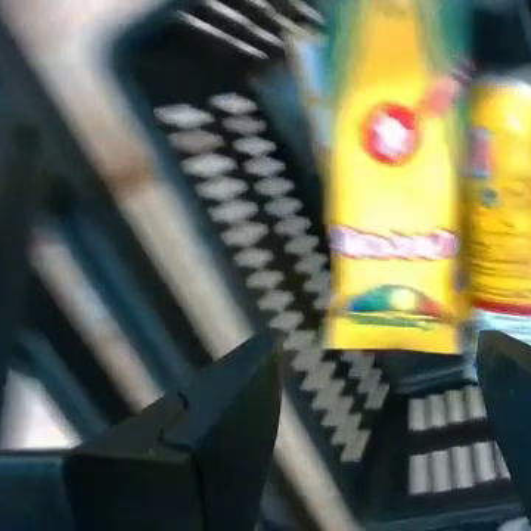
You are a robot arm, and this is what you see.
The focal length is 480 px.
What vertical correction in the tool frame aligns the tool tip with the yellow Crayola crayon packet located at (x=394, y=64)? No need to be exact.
The gripper should go 0.06 m up.
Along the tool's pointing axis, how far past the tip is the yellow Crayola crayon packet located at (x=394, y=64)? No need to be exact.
Something like 0.03 m.
